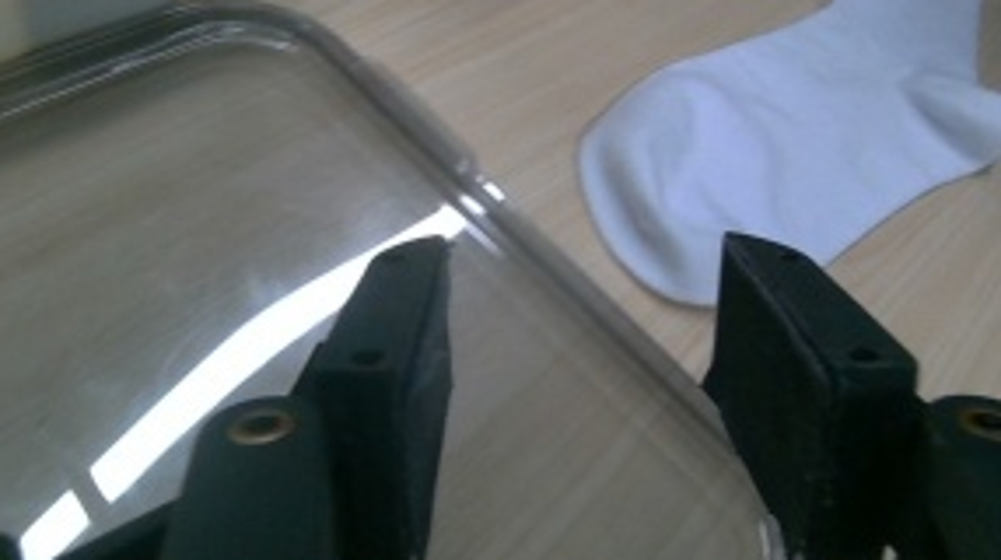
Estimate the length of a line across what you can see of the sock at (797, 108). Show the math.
Real size ≈ 8.0 cm
Endpoints: (746, 40), (881, 219)
Size in the image = √((881 - 746)² + (219 - 40)²) = 224 px
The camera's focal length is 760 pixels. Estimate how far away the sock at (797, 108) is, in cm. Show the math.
Distance = focal length × real size / size in the image = 760 × 8.0 / 224 = 27.1 cm
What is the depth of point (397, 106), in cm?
20.1
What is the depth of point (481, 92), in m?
0.22
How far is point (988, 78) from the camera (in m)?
0.33
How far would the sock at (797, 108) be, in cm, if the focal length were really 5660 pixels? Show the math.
Distance = focal length × real size / size in the image = 5660 × 8.0 / 224 = 202.1 cm
